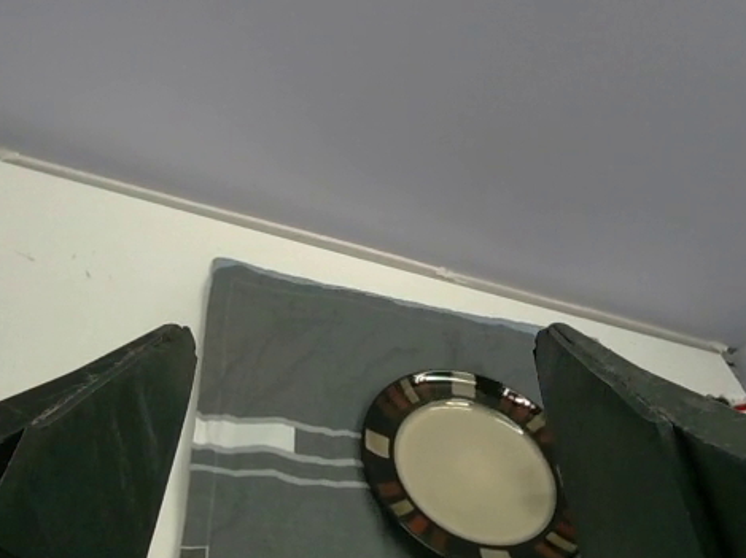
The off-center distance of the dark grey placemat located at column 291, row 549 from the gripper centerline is 6.7 cm to the left.
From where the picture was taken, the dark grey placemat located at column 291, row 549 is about 46.5 cm away.
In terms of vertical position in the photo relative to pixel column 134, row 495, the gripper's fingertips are further up.
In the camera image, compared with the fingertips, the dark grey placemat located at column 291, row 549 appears lower.
